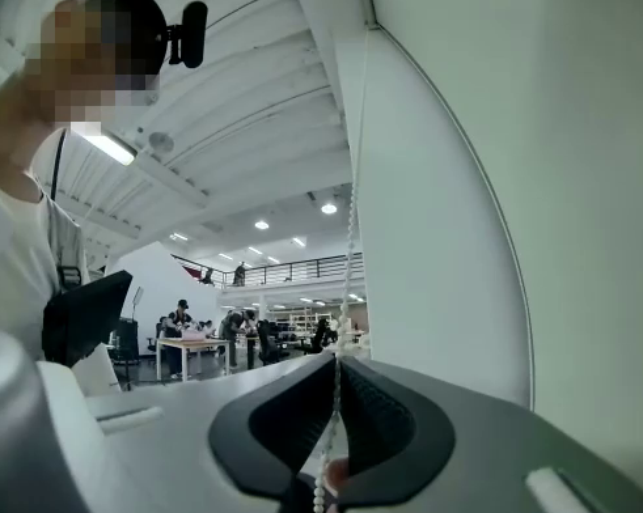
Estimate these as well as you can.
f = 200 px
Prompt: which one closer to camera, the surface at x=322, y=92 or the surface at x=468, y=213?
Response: The surface at x=468, y=213 is nearer.

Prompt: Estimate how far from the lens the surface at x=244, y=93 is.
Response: It's about 1137 mm away.

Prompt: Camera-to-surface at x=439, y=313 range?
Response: 199 mm.

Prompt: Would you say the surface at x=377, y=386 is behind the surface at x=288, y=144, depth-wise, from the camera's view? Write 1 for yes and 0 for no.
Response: 0

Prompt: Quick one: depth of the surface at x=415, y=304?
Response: That's 212 mm.

